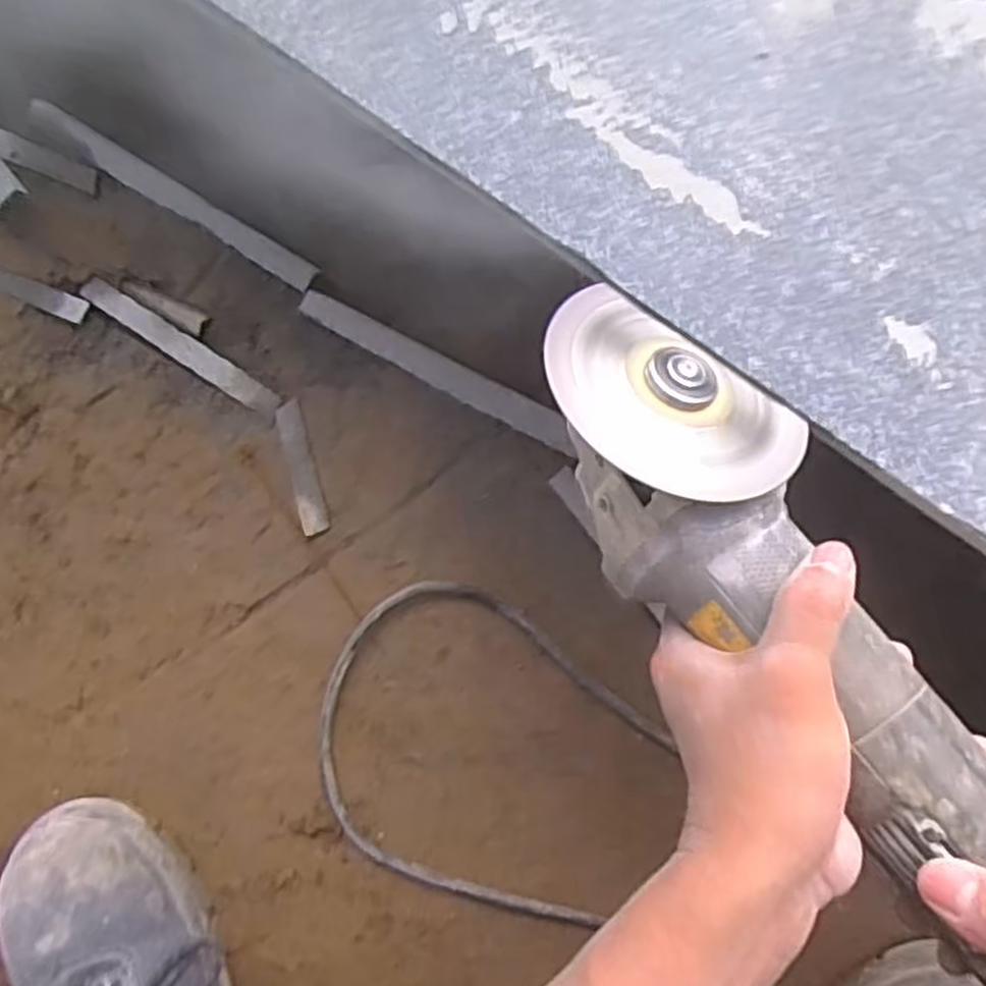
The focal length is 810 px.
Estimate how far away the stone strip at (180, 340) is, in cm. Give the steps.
Opposite edges: (85, 285), (276, 409)
Physical span ≈ 16.1 cm
Span in the image = √((276 − 85)² + (409 − 285)²) = 228 px
Depth = focal length × physical span ÷ span in the image = 810 × 16.1 ÷ 228 = 57.2 cm
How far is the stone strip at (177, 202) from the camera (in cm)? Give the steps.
Opposite edges: (30, 108), (312, 282)
Physical span ≈ 23.2 cm
Span in the image = √((312 − 30)² + (282 − 108)²) = 331 px
Depth = focal length × physical span ÷ span in the image = 810 × 23.2 ÷ 331 = 56.8 cm
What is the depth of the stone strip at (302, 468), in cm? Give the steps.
Opposite edges: (285, 401), (318, 535)
Physical span ≈ 9.3 cm
Span in the image = √((318 − 285)² + (535 − 401)²) = 138 px
Depth = focal length × physical span ÷ span in the image = 810 × 9.3 ÷ 138 = 54.6 cm
